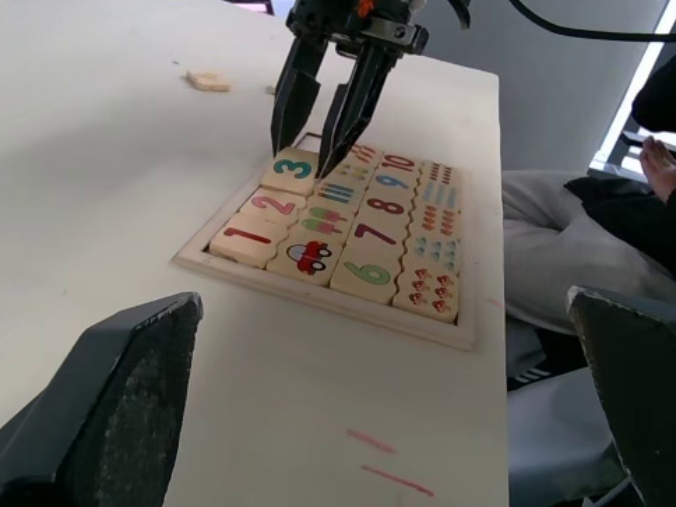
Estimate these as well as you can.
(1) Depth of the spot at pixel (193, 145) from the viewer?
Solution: 33.4 centimetres from the camera.
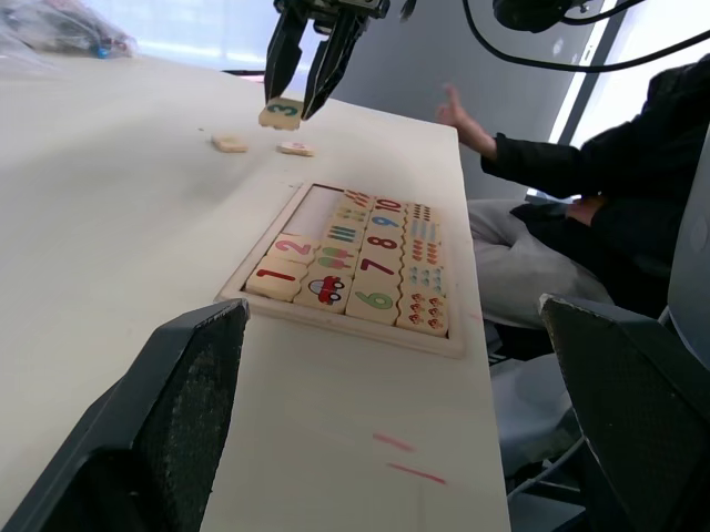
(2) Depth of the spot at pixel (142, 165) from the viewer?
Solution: 35.4 centimetres from the camera.
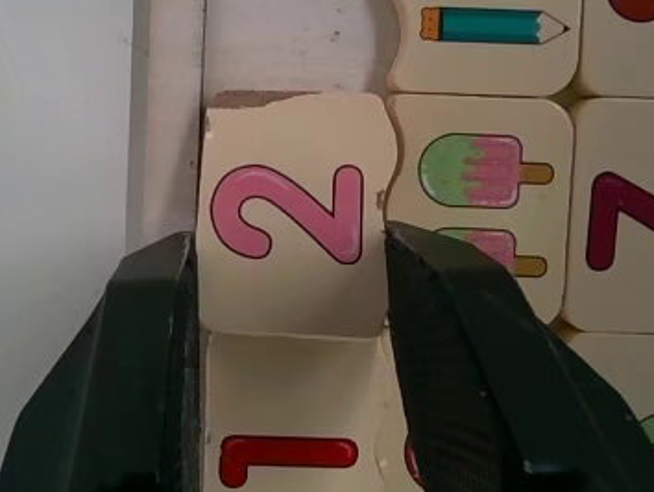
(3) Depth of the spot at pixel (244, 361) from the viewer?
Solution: 11.2 centimetres from the camera.
